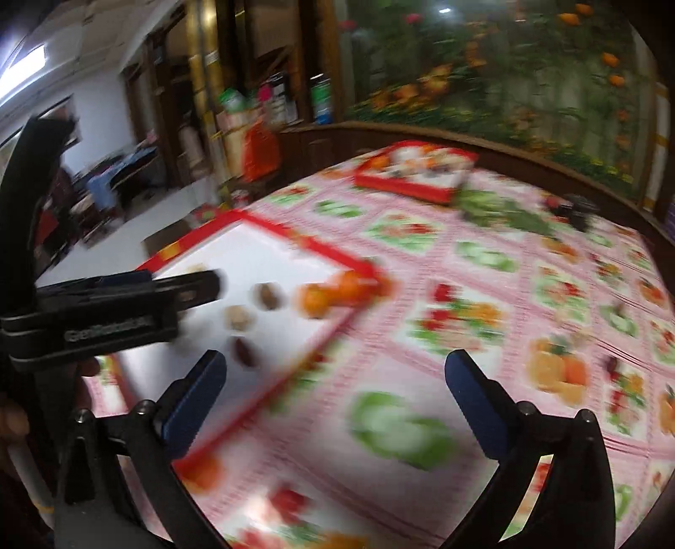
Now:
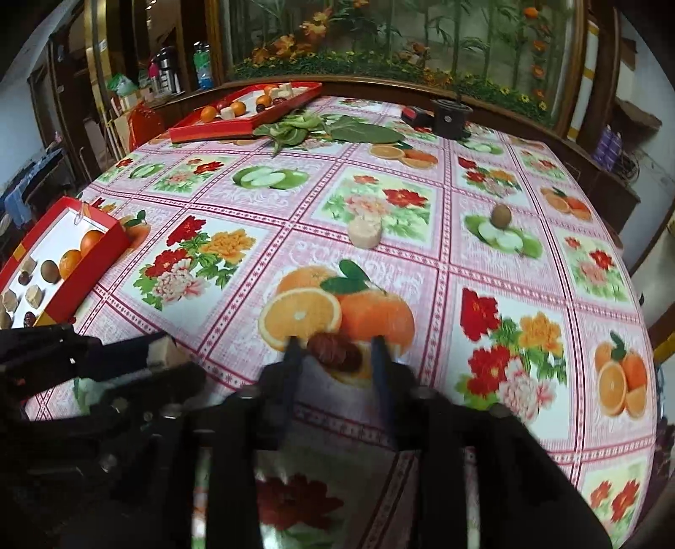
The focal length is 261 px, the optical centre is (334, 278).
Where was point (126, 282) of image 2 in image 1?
[397, 331]
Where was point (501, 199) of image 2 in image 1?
[616, 291]
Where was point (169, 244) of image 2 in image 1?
[431, 302]
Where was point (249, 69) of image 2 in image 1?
[368, 113]
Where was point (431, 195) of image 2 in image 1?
[584, 288]
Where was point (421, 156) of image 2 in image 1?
[569, 250]
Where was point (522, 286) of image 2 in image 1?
[630, 355]
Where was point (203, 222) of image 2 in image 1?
[458, 288]
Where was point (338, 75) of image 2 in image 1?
[455, 134]
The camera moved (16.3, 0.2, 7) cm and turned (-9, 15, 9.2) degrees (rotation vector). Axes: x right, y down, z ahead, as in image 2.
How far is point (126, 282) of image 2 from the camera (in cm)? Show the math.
Match in image 1: (397, 331)
Lens distortion: too large to triangulate
Estimated depth ≈ 15.4 cm
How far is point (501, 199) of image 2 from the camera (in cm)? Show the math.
Match in image 1: (616, 291)
Lens distortion: too large to triangulate
Estimated depth ≈ 22.6 cm
